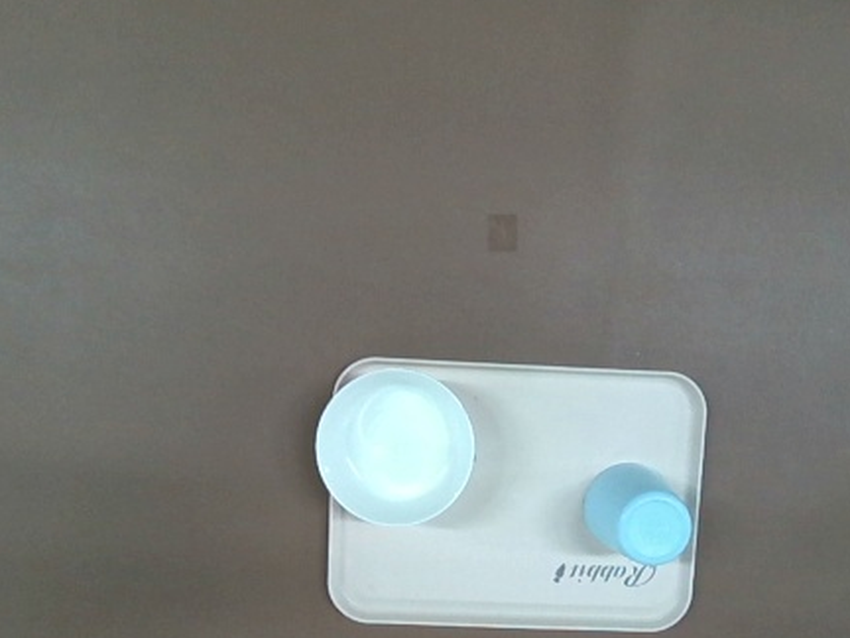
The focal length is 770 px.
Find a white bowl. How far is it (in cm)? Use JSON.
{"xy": [394, 432], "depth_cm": 60.9}
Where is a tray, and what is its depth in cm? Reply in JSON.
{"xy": [506, 560], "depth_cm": 64.0}
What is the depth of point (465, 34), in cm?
59.7
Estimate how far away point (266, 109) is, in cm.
59.7
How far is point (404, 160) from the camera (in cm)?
60.5
